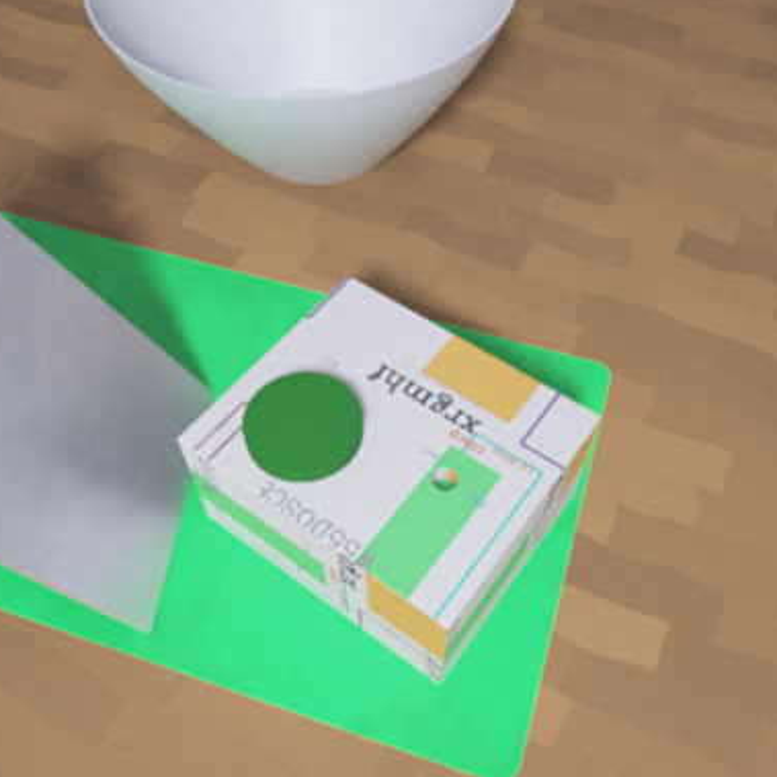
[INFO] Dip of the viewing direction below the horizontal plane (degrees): 54
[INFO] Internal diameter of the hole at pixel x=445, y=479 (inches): 0.4
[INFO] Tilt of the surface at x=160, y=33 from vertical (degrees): 33
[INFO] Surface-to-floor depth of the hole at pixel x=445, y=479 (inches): 0.3
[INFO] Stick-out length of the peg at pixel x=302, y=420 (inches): 0.3
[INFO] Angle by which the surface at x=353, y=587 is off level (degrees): 90
